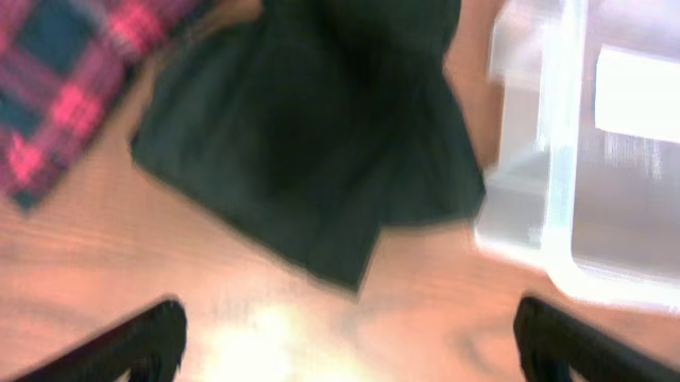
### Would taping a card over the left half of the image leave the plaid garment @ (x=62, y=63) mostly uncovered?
no

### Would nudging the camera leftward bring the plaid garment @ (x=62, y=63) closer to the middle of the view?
yes

